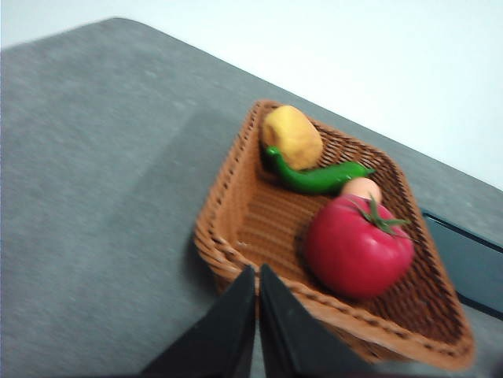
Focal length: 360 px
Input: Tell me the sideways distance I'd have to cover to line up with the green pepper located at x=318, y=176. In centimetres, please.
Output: right by 6.7
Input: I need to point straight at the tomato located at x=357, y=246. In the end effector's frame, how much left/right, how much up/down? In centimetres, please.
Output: right by 7.0, then down by 5.5
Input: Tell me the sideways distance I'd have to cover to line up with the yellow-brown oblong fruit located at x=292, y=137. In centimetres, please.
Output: right by 3.4
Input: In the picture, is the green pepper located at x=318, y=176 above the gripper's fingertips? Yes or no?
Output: yes
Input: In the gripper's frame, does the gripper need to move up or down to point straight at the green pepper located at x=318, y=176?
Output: down
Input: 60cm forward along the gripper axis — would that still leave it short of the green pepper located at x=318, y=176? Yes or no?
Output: no
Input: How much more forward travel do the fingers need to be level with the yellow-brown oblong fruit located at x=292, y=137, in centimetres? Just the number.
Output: 24.8
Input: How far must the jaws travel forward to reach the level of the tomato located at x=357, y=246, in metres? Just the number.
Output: 0.117
